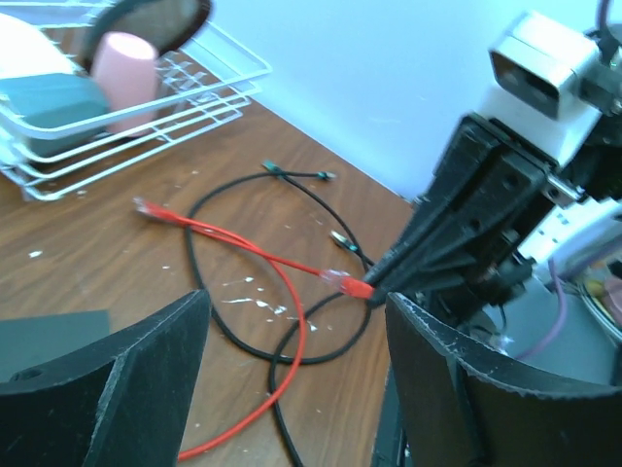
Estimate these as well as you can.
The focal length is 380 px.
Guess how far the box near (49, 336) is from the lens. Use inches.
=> 11.8 inches
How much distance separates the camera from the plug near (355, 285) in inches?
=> 8.7 inches
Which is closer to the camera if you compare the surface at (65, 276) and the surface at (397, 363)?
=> the surface at (397, 363)
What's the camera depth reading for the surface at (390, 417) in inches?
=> 16.9 inches
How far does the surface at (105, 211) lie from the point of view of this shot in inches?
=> 16.9 inches
